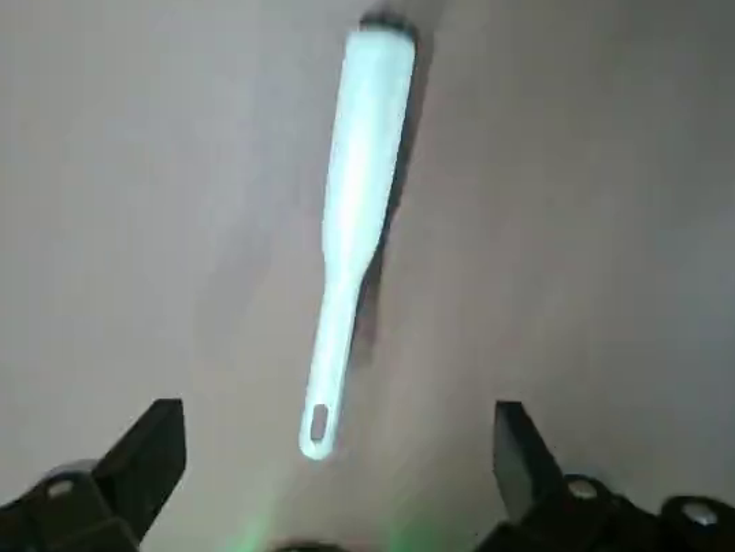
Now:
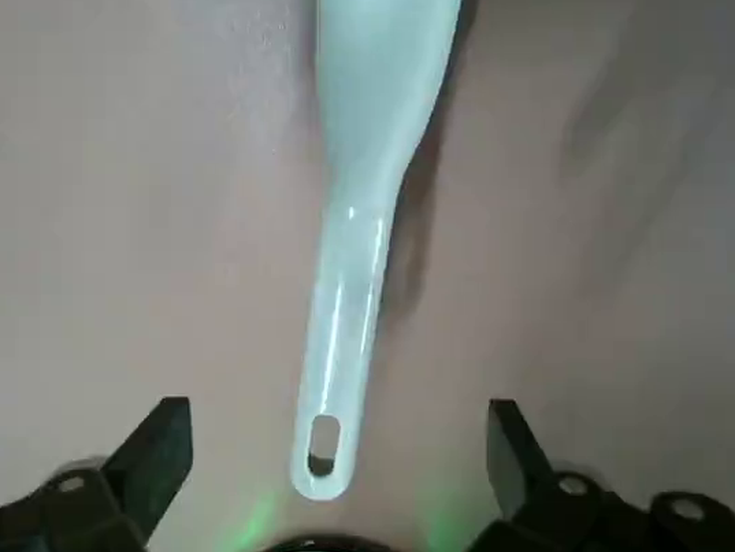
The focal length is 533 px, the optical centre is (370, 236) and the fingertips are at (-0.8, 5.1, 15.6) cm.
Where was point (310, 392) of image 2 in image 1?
[313, 386]
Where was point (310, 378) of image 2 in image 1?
[313, 375]
